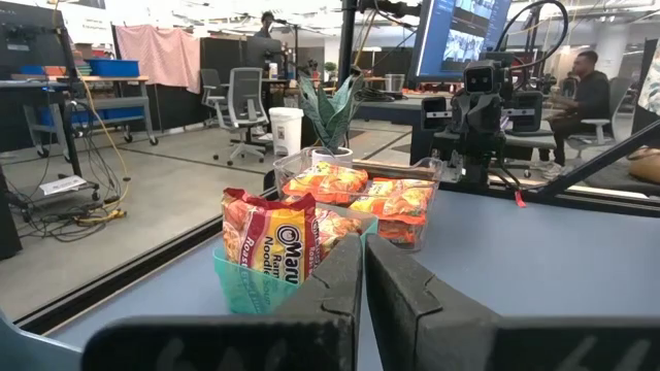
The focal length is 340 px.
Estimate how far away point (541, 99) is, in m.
0.535
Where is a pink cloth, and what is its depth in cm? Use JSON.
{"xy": [163, 47], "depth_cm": 512.0}
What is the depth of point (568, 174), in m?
0.654
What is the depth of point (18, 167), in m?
3.367
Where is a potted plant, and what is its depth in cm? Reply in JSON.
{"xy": [328, 111], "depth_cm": 71.4}
